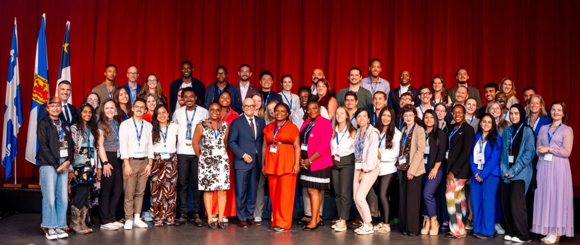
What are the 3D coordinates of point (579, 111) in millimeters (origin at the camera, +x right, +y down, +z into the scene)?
(4579, -170, 8273)

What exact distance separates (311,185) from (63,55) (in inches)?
157

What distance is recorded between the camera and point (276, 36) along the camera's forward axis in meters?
8.81

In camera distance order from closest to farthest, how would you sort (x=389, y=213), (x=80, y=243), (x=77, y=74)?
(x=80, y=243) < (x=389, y=213) < (x=77, y=74)

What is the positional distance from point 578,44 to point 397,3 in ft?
9.50

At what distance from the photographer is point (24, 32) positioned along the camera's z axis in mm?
8438

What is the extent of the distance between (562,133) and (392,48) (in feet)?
12.1

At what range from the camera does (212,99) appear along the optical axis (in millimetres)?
7020

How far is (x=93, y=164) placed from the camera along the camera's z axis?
5.64 metres

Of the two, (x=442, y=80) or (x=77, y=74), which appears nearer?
(x=442, y=80)

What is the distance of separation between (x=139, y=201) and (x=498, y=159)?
4001 mm

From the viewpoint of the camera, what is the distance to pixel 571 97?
835cm

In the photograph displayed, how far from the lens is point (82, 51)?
8.53 m

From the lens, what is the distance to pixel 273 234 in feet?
18.9

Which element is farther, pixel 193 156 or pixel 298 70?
pixel 298 70

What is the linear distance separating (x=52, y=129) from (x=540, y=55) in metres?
7.23

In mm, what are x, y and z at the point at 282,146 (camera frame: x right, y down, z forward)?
(-86, 267, 5867)

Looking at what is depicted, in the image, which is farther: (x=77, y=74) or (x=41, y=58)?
(x=77, y=74)

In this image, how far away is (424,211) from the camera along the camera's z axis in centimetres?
588

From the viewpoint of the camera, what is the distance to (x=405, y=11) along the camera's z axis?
28.2 feet

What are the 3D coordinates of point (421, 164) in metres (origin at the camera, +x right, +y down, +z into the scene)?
(1.42, 0.45, 5.67)

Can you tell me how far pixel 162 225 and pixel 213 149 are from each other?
1.09 meters

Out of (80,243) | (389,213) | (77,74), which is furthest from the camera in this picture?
(77,74)
